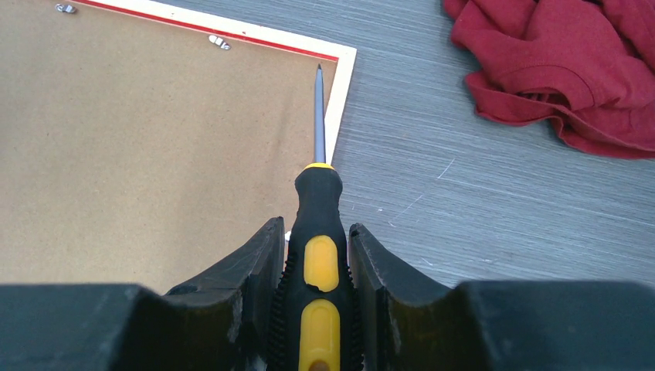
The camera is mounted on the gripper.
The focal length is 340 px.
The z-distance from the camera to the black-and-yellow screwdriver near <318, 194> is 14.1 cm.
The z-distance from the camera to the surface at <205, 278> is 8.6 cm.
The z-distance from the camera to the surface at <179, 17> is 34.1 cm.
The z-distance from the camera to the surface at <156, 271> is 29.4 cm.
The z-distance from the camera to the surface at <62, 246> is 29.3 cm.
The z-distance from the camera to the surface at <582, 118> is 33.5 cm.
